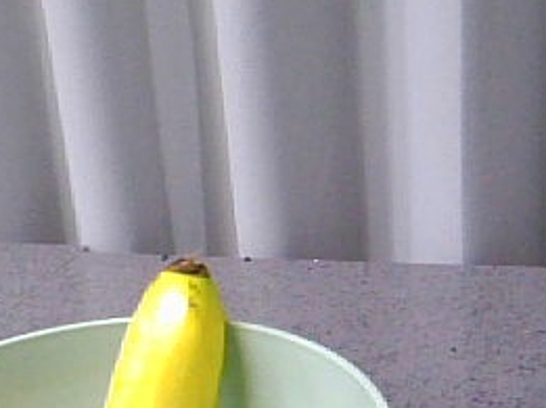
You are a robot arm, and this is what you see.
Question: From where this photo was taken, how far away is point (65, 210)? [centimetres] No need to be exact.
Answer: 82 centimeters

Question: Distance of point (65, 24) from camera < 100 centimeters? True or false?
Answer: true

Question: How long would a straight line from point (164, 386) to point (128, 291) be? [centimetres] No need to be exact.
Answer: 34 centimeters

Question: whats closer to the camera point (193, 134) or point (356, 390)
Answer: point (356, 390)

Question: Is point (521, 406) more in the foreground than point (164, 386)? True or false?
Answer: false

